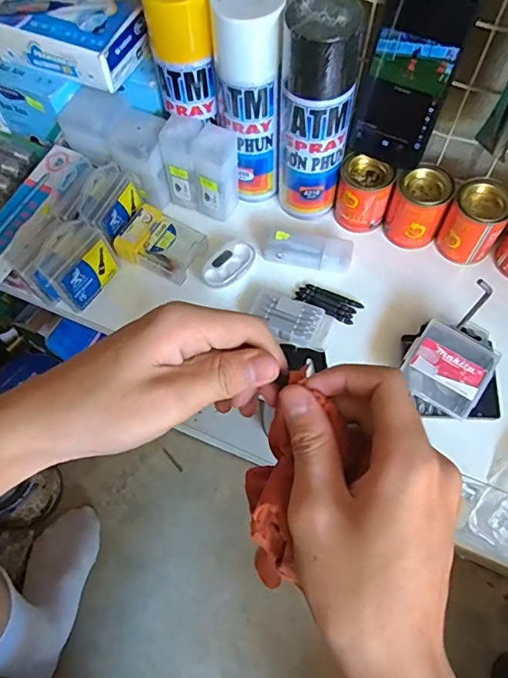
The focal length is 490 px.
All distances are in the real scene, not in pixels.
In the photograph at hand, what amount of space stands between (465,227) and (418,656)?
0.41 meters

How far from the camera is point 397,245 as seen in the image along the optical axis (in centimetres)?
53.5

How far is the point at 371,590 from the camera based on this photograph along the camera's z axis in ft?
0.63

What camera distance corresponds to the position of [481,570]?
71.0 centimetres

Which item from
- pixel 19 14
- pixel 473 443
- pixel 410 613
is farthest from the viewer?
pixel 19 14

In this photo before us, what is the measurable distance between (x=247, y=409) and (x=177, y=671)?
0.57 meters

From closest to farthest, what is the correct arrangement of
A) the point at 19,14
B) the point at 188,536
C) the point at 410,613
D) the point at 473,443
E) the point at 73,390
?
1. the point at 410,613
2. the point at 73,390
3. the point at 473,443
4. the point at 19,14
5. the point at 188,536

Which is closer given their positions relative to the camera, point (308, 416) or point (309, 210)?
point (308, 416)

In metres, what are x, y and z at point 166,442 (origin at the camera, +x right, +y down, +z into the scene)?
(-0.146, 0.173, 0.808)

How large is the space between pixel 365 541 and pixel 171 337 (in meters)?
0.12

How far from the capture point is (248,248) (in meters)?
0.53

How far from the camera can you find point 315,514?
0.680 ft

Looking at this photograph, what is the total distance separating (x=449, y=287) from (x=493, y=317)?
0.05 metres

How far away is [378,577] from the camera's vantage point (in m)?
0.19

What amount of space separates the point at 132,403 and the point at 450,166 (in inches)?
18.65

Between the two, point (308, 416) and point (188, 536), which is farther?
point (188, 536)

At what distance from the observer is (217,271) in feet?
1.69

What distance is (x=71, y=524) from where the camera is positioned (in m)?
0.71

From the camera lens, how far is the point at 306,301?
1.661ft

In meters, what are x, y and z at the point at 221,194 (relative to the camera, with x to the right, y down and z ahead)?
(-0.035, -0.153, 0.523)

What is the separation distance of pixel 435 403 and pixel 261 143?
0.30 meters

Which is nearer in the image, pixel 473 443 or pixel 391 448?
pixel 391 448

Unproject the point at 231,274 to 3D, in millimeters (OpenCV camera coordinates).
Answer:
(-24, -67, 516)
